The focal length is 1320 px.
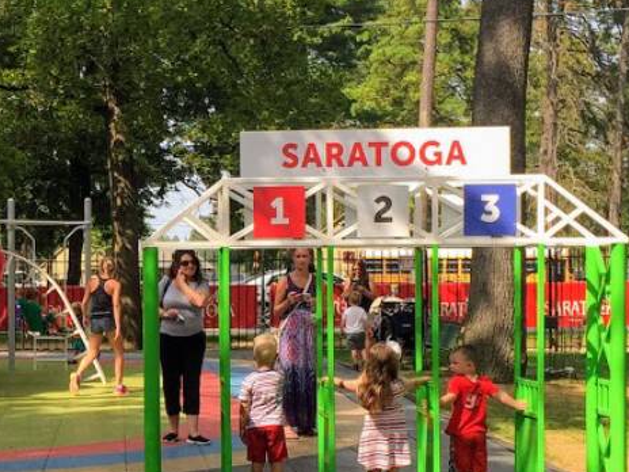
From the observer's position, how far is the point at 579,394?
61.1 ft

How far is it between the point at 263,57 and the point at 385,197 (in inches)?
723

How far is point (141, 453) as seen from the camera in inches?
463

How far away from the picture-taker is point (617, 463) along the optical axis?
29.8ft

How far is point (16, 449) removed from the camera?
39.2ft

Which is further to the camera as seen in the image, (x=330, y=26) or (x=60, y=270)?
(x=60, y=270)

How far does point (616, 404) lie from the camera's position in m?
9.02

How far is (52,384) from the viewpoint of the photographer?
18.0 m

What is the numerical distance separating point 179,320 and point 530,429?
3756 millimetres

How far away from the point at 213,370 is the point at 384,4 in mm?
39142

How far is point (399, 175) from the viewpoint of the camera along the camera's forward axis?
350 inches

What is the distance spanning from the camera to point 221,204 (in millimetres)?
8840

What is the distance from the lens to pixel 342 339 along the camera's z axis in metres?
24.3

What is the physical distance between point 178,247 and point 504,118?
11.8 m

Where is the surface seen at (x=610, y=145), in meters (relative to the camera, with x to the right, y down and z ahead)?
(12.24, -3.75, 57.45)

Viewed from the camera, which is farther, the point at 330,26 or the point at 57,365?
the point at 330,26

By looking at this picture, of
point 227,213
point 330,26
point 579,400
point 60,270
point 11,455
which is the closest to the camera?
point 227,213

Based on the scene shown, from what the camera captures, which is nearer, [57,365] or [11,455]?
[11,455]

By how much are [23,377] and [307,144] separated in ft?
36.7

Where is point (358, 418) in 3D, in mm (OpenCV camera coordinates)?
(488, 2063, 15079)

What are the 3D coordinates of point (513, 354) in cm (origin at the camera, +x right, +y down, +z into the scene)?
(284, 172, 1960)

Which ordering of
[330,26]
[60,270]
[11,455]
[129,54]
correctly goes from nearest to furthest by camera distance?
[11,455] < [129,54] < [330,26] < [60,270]

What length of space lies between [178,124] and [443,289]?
9819 mm
